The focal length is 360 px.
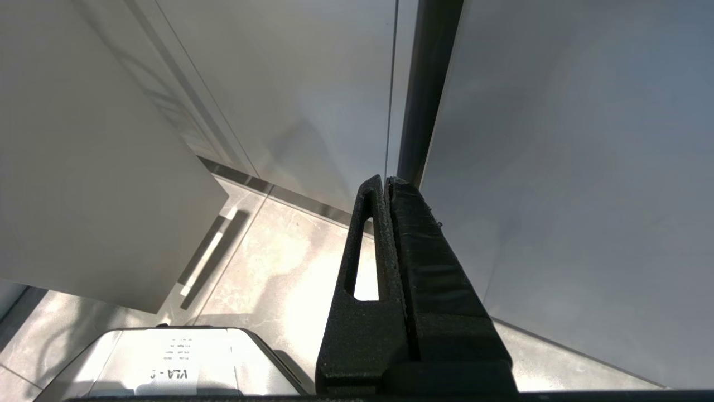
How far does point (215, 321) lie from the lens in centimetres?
85.5

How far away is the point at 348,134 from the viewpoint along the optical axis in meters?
0.541

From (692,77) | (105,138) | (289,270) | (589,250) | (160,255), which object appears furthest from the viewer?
(289,270)

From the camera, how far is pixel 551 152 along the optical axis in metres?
0.280

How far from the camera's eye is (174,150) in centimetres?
64.2

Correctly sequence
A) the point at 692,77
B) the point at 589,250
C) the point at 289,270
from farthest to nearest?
the point at 289,270, the point at 589,250, the point at 692,77

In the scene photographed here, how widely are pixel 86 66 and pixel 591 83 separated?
21.17 inches

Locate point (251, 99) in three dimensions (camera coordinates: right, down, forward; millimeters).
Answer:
(-166, -154, 562)

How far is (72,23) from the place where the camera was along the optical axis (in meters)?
0.412

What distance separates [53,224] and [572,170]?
625 millimetres

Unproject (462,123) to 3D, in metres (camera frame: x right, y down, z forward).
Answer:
(0.084, -0.061, 0.292)

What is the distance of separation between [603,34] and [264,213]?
85.4 cm

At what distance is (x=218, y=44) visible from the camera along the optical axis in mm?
477

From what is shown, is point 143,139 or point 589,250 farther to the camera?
point 143,139

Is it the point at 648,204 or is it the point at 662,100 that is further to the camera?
the point at 648,204

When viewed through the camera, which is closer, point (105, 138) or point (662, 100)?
point (662, 100)

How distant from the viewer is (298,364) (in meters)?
0.818

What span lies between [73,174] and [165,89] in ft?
0.781

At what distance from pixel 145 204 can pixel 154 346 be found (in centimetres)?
24.3

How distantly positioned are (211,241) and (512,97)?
2.785ft

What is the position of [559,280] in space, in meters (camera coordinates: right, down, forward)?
(0.259, 0.105, 0.464)

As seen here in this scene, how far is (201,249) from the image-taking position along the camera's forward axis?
91.7 centimetres

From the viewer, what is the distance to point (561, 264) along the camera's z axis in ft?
1.396
